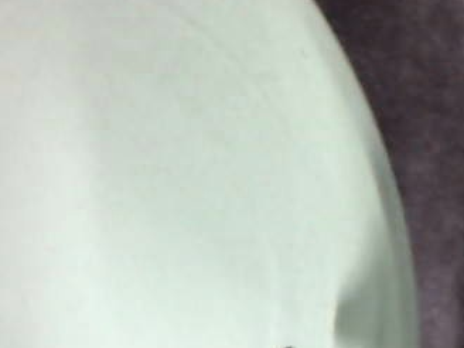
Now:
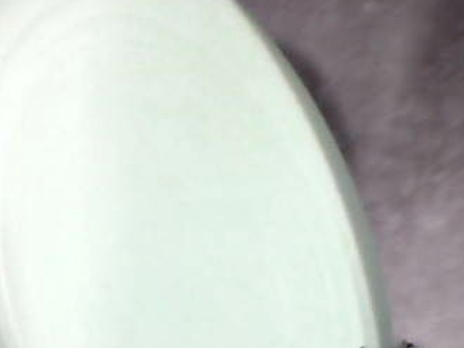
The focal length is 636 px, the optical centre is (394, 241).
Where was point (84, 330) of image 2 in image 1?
out of view
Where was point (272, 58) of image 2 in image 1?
moved
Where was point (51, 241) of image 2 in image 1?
out of view
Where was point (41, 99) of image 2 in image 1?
out of view
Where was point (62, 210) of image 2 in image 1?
out of view
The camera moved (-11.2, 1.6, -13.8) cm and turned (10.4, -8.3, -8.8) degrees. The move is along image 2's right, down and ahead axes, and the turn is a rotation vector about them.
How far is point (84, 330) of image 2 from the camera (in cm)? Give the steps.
Match in image 1: out of view, so can't triangulate
Depth ~ 21.5 cm
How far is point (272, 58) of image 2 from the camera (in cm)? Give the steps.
Match in image 1: it moved, so can't triangulate
Depth ~ 11.5 cm
